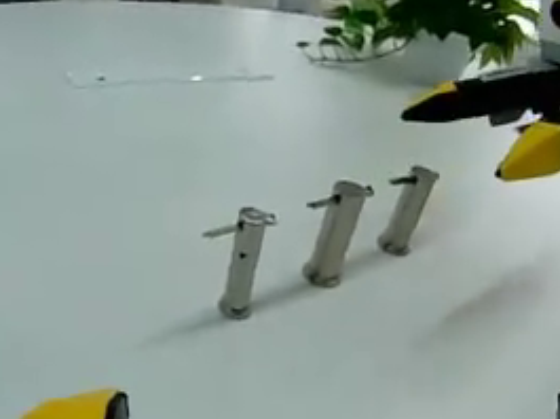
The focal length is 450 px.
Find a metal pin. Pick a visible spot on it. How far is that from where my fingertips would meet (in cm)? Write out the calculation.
Where the fingertips would meet: at (347, 413), depth ~ 11.6 cm
Metal pin: at (421, 178), depth ~ 30.4 cm
Forward = object depth - fingertip depth = 30.4 - 11.6 = 18.8 cm
Right of the fingertips ~ 5.6 cm
Down from the fingertips ~ -7.6 cm
Straight-line distance = sqrt(forward**2 + right**2 + down**2) = sqrt(18.8**2 + 5.6**2 + (-7.6)**2) = 21.0 cm
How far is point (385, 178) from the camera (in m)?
0.437
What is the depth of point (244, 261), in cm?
21.5
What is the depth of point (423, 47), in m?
0.838
